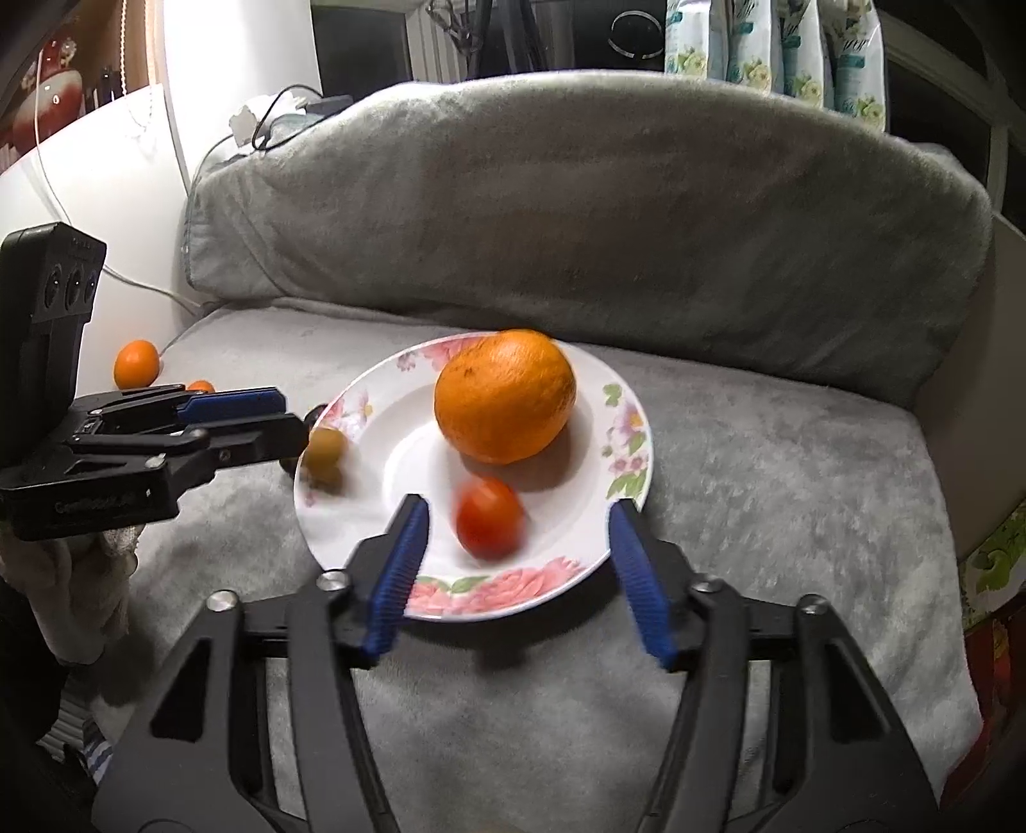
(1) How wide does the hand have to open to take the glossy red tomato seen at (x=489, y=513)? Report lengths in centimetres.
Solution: 3.0
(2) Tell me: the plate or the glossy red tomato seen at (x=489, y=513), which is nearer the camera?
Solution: glossy red tomato
